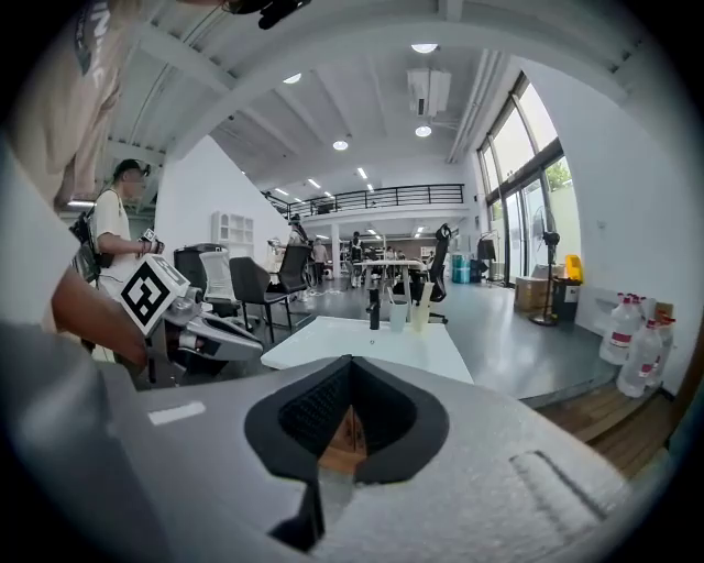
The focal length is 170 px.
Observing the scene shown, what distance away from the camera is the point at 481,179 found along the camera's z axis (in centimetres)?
415.6

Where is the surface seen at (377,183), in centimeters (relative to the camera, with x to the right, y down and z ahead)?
(102.9, -378.2, 621.9)

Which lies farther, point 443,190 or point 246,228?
point 443,190

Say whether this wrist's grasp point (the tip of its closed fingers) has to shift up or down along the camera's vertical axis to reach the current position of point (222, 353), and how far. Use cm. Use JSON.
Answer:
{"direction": "down", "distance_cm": 4.1}

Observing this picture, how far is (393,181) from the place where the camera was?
238.35 inches

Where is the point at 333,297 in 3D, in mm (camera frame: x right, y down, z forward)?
(-392, 451, 3453)

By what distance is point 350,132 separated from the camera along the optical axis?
16.749 ft

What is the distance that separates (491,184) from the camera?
380.3 cm

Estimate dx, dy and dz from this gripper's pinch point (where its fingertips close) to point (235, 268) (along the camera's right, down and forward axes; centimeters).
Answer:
(-101.2, -11.5, 117.6)

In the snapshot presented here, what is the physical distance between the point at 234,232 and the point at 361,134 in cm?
568.6

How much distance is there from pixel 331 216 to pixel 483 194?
18.501ft

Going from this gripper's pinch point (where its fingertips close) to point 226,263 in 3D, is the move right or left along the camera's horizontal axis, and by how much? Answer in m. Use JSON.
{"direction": "left", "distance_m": 1.167}

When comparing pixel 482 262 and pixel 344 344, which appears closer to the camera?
pixel 344 344

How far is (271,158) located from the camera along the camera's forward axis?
616.8cm

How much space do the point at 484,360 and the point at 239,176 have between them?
5.254 m

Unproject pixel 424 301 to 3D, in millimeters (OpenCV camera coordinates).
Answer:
(284, 103, 626)

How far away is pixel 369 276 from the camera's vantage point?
152.6cm

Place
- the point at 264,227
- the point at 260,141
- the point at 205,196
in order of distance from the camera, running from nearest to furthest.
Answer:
the point at 205,196 → the point at 264,227 → the point at 260,141

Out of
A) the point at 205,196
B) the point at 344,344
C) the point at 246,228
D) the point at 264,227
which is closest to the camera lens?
the point at 344,344

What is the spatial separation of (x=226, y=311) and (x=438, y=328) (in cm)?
215.3

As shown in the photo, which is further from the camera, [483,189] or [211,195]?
[483,189]

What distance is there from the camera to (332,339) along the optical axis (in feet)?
1.982

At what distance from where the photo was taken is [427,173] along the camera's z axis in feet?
18.389

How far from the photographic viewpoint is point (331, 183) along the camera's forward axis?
6547 millimetres

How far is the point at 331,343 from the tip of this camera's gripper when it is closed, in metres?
0.505

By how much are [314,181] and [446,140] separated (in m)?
5.595

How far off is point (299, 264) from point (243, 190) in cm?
303.9
